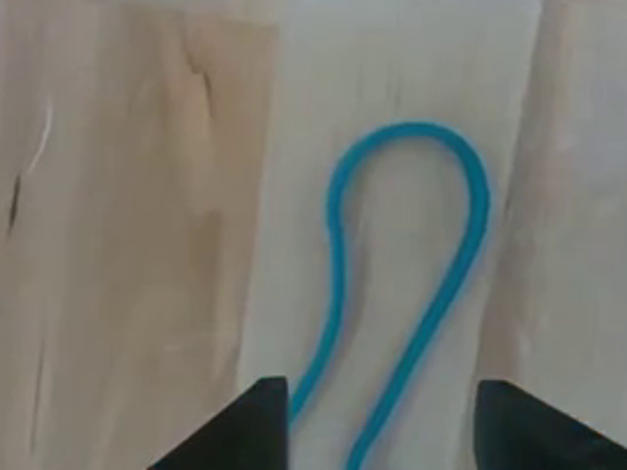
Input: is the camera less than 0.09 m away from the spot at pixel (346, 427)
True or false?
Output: false
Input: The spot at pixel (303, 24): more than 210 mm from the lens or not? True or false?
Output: false
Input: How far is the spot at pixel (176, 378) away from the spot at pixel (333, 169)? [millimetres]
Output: 45 mm
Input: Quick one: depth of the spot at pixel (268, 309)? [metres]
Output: 0.129 m
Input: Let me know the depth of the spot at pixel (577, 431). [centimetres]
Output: 8.5 cm
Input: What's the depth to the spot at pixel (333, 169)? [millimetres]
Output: 126 mm
